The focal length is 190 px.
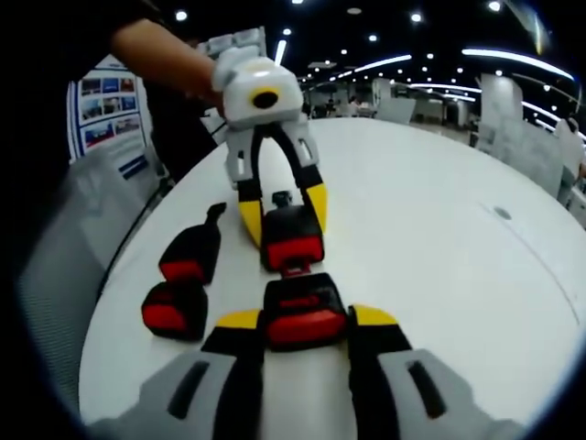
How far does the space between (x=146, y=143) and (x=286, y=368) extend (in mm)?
2444

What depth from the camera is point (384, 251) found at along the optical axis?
0.17m

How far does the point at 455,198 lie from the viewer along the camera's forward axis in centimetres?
23.6

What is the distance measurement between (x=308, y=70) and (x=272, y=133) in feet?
21.94

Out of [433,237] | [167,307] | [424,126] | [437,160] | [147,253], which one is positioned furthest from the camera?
[424,126]

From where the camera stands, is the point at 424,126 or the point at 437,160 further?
the point at 424,126

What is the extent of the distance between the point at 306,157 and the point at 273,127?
0.158 ft

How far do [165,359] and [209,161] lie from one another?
62.4 centimetres

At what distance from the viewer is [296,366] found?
97mm

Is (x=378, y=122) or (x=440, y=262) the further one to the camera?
(x=378, y=122)

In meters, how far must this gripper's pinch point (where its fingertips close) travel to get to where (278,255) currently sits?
0.05

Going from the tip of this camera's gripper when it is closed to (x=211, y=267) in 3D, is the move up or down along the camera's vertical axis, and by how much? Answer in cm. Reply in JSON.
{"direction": "up", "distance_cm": 2.2}

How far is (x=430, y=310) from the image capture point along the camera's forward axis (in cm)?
11.1

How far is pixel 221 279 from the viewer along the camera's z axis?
0.16m

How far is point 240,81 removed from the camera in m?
0.12

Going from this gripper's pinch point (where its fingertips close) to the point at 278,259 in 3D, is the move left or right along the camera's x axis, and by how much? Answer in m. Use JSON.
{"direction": "left", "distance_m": 0.021}

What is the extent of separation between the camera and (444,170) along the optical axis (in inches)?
13.24

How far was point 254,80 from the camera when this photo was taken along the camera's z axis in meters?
0.12

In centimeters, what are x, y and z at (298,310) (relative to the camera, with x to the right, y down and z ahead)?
(0.0, 4.9, 10.3)

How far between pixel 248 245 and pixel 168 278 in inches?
3.59

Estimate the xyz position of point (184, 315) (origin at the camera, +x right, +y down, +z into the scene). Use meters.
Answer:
(-0.078, 0.062, 0.104)

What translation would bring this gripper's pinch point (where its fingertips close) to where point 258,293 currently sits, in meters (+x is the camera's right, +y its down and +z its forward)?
(-0.037, -0.006, 0.022)

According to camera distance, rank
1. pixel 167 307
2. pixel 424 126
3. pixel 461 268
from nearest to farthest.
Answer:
pixel 167 307 → pixel 461 268 → pixel 424 126

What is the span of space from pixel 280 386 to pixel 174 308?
86 millimetres

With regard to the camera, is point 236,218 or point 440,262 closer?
point 440,262

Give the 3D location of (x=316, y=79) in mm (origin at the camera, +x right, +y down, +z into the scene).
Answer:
(565, -4836, 5092)

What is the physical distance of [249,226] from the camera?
0.18 m
